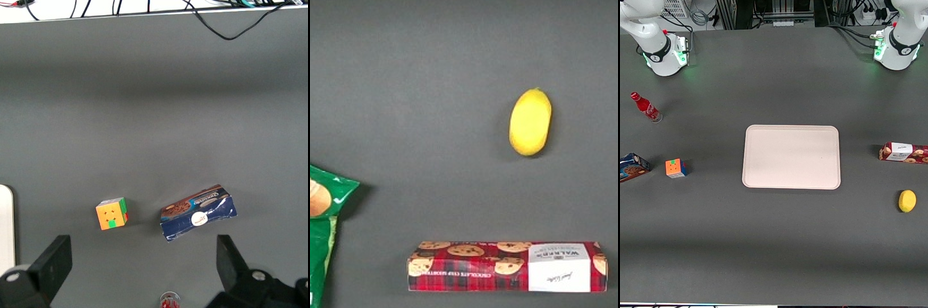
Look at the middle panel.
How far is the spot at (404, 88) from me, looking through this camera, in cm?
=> That's 60.2cm.
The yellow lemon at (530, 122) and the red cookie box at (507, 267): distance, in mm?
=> 176mm
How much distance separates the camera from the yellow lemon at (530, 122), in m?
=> 0.534m, roughly.
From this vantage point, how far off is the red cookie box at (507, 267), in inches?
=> The depth is 19.5in.
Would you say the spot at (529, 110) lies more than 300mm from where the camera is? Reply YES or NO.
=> YES
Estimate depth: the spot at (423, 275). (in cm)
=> The depth is 51.2cm.
